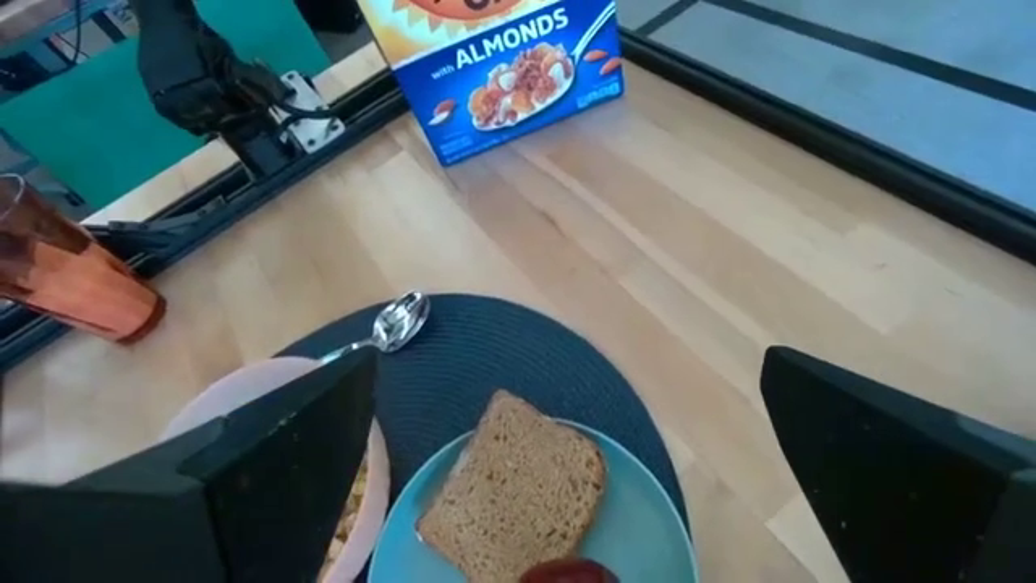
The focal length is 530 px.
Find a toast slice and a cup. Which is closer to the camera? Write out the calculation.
Toast slice: pixel (505, 520), depth ≈ 30.6 cm
Cup: pixel (67, 277), depth ≈ 44.8 cm
Depths: 30.6 < 44.8
Closer: toast slice
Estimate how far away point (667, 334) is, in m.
0.371
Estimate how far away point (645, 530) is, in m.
0.297
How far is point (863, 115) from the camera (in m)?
1.536
